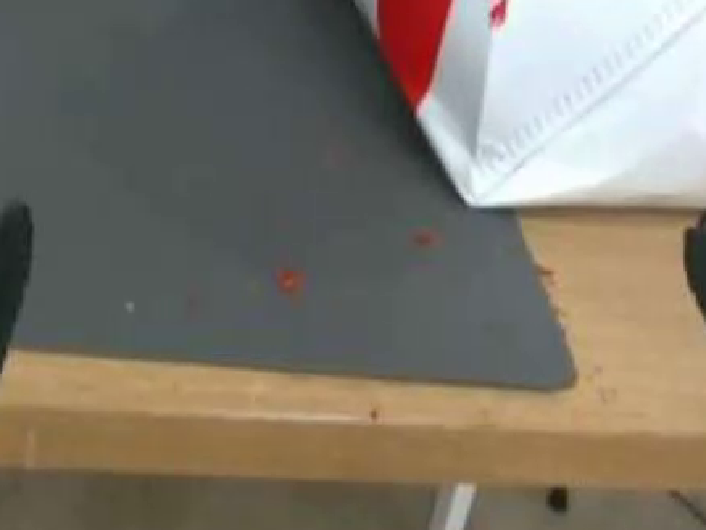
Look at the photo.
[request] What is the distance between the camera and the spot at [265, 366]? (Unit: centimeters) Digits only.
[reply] 24.0
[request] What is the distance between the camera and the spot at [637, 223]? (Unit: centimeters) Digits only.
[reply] 34.6
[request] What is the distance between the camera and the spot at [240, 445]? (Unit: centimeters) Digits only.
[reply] 22.5
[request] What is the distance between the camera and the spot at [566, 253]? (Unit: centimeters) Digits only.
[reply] 31.6
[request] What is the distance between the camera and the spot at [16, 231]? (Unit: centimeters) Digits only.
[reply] 11.2
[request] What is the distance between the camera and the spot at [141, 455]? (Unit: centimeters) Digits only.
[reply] 22.1
